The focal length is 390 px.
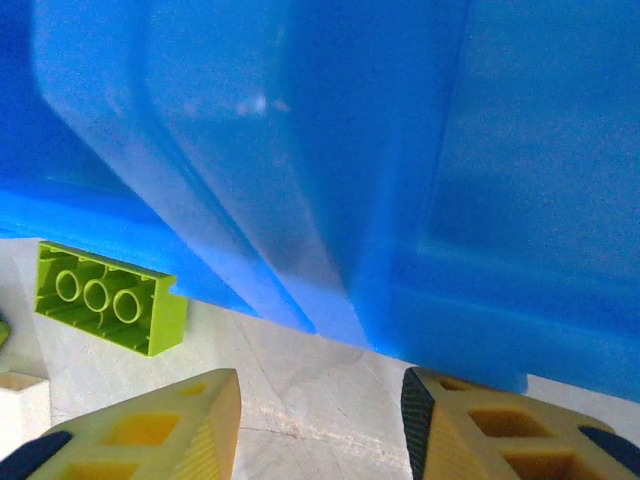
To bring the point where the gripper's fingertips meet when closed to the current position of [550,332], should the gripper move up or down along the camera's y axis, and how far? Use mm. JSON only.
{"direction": "up", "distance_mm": 19}

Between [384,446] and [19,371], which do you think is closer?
[384,446]

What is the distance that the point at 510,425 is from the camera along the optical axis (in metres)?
0.071

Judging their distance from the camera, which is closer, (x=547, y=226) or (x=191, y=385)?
(x=191, y=385)

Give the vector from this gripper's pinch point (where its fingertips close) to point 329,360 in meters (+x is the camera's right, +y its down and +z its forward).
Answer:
(0.004, 0.009, 0.052)

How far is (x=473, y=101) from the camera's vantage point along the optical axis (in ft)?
0.384

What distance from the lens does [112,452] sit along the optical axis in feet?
0.190

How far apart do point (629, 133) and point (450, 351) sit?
0.085m

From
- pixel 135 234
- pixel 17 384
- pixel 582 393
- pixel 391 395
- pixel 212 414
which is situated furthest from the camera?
pixel 17 384

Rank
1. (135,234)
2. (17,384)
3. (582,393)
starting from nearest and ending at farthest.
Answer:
(135,234)
(582,393)
(17,384)

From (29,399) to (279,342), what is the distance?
0.451ft

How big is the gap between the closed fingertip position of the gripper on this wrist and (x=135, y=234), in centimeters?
5.9

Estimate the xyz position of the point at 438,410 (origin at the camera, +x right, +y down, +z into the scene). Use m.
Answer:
(0.022, 0.030, 0.070)

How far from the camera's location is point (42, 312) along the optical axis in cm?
16.4

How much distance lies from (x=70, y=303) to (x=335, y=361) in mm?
115

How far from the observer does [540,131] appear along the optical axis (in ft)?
0.371

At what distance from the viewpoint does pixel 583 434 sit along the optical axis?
6.0 centimetres

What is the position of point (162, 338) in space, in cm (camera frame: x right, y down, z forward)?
(-5.8, 3.7, 15.0)

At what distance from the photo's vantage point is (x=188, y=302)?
165mm

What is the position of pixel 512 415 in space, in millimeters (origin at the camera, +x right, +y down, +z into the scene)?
(35, 31, 70)

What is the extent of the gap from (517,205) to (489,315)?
0.189ft

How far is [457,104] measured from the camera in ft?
0.386

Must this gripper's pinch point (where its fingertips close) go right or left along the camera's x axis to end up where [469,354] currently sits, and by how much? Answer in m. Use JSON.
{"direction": "right", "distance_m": 0.027}

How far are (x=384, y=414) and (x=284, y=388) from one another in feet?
0.129

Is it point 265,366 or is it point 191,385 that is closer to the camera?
point 191,385

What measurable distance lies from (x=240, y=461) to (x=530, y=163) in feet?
0.511

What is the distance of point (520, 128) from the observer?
0.115 m
